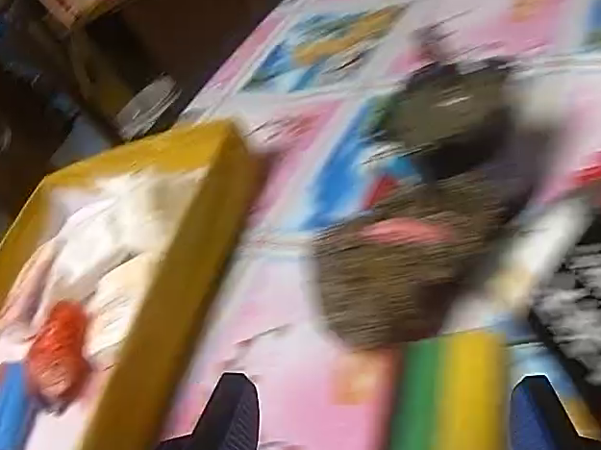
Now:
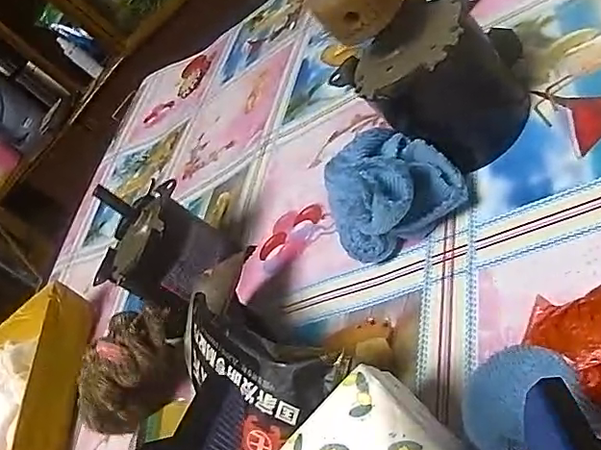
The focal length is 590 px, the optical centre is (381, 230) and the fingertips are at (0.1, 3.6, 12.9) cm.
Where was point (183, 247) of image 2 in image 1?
[505, 140]
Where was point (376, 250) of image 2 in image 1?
out of view
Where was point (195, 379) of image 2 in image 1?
[537, 304]
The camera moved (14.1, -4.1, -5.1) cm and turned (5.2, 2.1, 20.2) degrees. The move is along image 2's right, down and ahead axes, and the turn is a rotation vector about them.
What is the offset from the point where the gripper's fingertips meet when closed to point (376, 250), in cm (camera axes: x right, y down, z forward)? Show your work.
In image 1: out of view, so can't triangulate
Estimated depth ≈ 24.8 cm
Right of the camera = (x − centre x) × depth ÷ focal length = (376 − 381) × 24.8 ÷ 590 = -0.2 cm
Down from the camera = (y − centre y) × depth ÷ focal length = (250 − 230) × 24.8 ÷ 590 = 0.8 cm
Offset = (right, down, depth) − fingertips = (-0.2, 0.8, 24.8) − (0.1, 3.6, 12.9) = (-0.3, -2.8, 11.9) cm
Between the fingers? no
